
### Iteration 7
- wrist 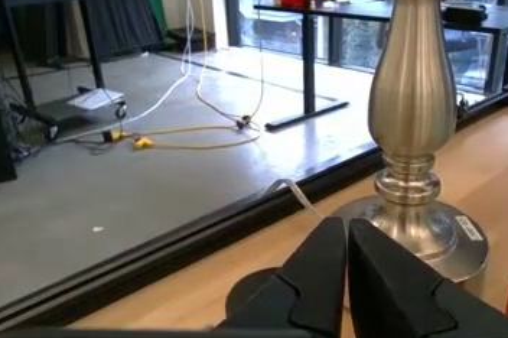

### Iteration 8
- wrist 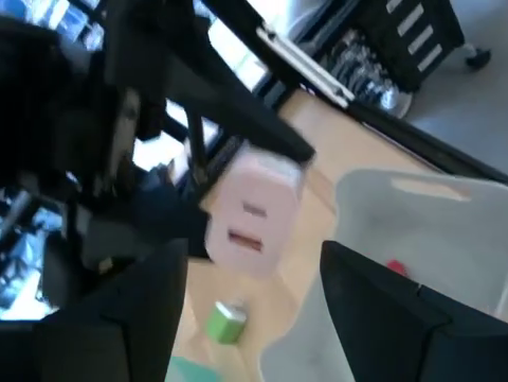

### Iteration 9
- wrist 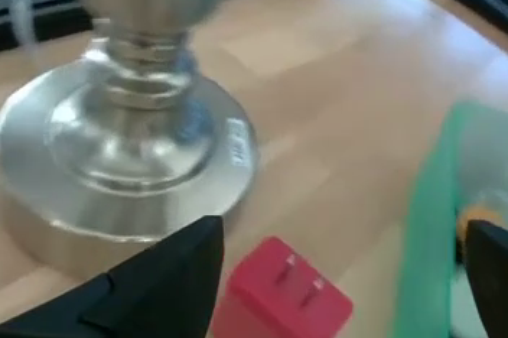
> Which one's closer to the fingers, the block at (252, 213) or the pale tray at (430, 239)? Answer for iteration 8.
the block
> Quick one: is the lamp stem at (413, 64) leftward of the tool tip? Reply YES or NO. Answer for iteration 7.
NO
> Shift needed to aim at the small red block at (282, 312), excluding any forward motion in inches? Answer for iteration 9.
1 inch left and 2 inches down
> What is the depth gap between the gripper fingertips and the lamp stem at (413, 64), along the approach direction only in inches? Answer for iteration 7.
about 8 inches
